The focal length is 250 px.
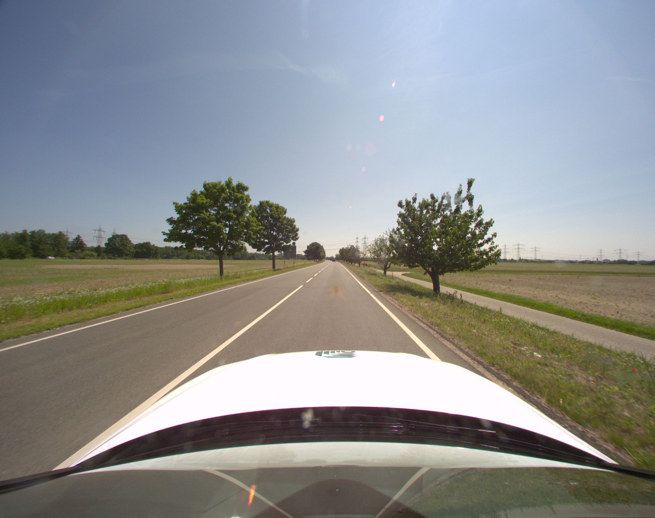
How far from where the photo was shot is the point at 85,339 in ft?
15.6

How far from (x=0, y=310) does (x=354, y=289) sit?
1122 cm

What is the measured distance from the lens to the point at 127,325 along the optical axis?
5.73 m

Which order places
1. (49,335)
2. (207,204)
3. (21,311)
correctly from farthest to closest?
1. (207,204)
2. (21,311)
3. (49,335)

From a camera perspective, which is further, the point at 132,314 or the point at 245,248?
the point at 245,248

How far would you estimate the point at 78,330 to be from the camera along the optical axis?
544cm

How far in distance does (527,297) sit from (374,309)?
53.8 ft

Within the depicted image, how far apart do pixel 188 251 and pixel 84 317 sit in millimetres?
15819

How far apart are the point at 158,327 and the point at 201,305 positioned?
2.69m

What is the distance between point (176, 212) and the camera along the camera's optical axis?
19659 mm

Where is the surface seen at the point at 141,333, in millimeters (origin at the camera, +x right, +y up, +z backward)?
(-3984, -1574, -5133)

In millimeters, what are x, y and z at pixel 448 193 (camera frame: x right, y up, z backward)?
(5824, 3173, -12285)

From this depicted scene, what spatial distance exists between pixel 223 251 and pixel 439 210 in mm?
16852

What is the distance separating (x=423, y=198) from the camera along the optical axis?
14.2 meters

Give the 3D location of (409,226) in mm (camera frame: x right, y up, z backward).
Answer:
(4383, 1739, -13909)

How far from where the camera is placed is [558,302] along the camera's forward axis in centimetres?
1567

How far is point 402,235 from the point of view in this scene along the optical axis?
40.5 feet

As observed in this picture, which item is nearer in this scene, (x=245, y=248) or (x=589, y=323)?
(x=589, y=323)

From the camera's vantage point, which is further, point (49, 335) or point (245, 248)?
point (245, 248)

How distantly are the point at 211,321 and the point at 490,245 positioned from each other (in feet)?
39.6

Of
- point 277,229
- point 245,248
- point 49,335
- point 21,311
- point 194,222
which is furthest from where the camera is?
point 277,229

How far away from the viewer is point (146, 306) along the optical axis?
826 cm

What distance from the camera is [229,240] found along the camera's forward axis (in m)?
20.7
